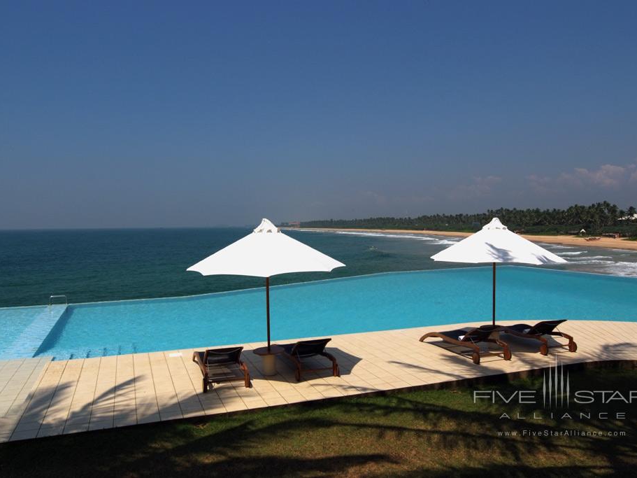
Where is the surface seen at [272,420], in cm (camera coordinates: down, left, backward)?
(210, 54, -498)

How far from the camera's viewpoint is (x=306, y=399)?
5447mm

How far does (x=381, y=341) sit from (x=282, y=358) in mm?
2147

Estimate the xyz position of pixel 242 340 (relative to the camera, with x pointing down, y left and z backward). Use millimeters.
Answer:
(2684, 2001, -11357)

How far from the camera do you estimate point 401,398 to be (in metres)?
5.66

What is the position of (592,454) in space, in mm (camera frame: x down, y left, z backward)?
(2089, -2654, -4222)

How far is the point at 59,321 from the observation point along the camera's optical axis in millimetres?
13483

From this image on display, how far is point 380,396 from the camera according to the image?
5.70 metres

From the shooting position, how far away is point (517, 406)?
17.8 ft

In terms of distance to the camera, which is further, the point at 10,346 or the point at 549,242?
the point at 549,242

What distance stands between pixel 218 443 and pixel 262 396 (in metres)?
1.21

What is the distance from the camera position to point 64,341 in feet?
38.4

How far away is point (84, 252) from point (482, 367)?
209 ft

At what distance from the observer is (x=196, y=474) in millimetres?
3821

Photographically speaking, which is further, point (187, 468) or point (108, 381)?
point (108, 381)

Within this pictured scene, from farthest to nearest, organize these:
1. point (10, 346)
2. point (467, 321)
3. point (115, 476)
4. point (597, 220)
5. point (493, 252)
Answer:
1. point (597, 220)
2. point (467, 321)
3. point (10, 346)
4. point (493, 252)
5. point (115, 476)

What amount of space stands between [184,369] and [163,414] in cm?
176

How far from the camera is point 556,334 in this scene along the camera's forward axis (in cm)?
778

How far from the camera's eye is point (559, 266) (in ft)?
88.0

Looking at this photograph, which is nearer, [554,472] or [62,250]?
[554,472]

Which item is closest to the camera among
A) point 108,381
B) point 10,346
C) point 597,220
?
point 108,381

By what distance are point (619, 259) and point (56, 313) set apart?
119ft

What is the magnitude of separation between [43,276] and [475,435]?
3509 cm
